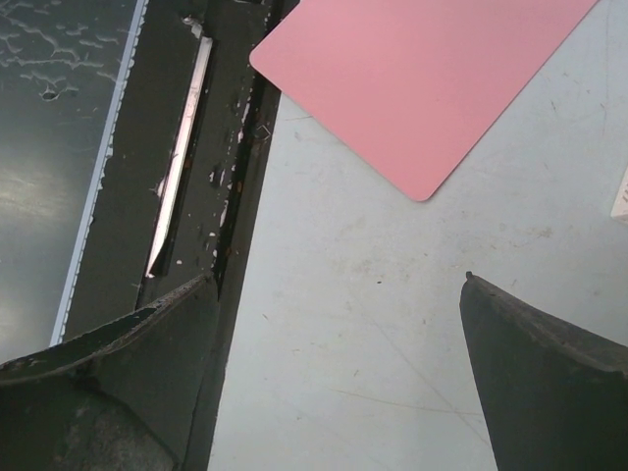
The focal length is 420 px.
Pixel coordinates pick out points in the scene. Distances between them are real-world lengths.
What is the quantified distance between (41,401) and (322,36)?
1.347 ft

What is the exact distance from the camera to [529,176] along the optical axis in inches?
15.06

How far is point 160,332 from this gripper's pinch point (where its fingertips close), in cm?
6.5

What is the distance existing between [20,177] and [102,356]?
408 mm

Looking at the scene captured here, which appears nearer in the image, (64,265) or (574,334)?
(574,334)

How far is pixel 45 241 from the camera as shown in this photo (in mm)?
400

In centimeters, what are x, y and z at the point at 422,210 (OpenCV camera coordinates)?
(10.0, -2.3, 38.6)

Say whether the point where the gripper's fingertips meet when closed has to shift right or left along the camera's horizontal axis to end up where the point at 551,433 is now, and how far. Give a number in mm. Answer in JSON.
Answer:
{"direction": "right", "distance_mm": 39}

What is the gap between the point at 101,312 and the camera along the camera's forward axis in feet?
1.275

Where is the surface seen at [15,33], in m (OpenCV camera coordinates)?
(-0.286, -0.193, 0.423)

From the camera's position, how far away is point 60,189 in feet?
1.326

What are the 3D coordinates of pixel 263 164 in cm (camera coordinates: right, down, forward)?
(-4.7, -6.7, 40.4)

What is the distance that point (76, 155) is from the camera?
0.407 meters

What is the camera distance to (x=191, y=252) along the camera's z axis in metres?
0.392

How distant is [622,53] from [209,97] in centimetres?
40.2

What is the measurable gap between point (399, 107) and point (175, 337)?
342 mm

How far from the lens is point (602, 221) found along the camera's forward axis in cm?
37.4

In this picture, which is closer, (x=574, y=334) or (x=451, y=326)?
(x=574, y=334)

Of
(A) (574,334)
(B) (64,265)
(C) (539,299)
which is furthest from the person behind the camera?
(B) (64,265)

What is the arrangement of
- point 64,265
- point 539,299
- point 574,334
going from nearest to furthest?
point 574,334
point 539,299
point 64,265

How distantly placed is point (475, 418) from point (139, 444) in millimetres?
345

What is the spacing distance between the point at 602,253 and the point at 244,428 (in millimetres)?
361

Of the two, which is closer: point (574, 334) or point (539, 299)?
point (574, 334)

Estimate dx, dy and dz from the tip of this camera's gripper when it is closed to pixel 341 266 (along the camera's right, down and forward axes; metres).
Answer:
(0.017, 0.011, 0.236)

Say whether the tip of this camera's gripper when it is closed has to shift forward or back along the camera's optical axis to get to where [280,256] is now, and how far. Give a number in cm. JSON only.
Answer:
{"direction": "forward", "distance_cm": 24.1}

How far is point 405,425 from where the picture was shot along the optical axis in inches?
14.44

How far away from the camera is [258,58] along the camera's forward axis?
16.06 inches
